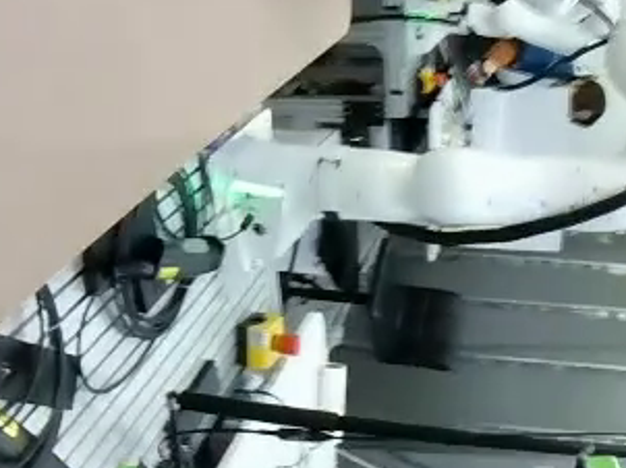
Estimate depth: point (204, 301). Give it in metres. 1.097m.
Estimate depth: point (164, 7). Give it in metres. 0.631m.
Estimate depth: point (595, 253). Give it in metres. 4.622m.
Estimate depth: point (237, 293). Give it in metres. 1.220m.
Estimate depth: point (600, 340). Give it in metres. 4.230m.
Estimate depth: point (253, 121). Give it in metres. 1.216m.
